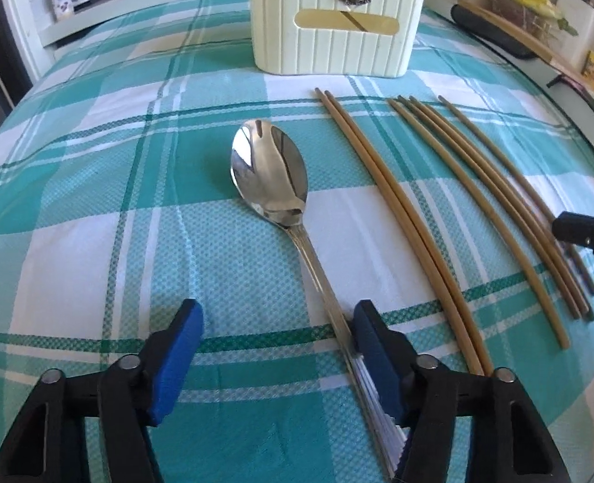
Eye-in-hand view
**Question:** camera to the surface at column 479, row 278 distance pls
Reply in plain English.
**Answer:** The surface at column 479, row 278 is at a depth of 13.6 centimeters.

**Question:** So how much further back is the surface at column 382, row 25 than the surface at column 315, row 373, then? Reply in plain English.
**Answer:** The range offset of the surface at column 382, row 25 beyond the surface at column 315, row 373 is 8.6 centimeters.

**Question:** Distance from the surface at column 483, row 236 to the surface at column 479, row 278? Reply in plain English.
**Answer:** The surface at column 483, row 236 lies at a distance from the surface at column 479, row 278 of about 3.1 centimeters.

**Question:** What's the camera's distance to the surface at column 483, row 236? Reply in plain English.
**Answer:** Along the camera's viewing axis, the surface at column 483, row 236 is 15.1 centimeters out.

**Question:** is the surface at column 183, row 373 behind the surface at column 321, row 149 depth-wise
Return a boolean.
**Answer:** false

